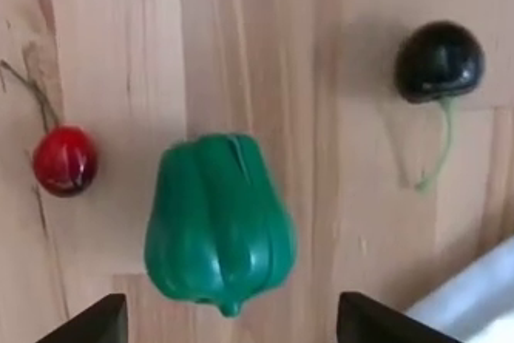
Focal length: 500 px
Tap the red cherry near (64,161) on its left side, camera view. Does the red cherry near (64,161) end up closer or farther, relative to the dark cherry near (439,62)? closer
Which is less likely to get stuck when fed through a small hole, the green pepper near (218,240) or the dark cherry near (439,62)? the dark cherry
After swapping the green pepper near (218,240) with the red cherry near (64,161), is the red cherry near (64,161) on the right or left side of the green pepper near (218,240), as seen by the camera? right
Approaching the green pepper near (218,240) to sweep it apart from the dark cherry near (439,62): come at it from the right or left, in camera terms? right
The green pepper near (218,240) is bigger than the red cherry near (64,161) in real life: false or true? true
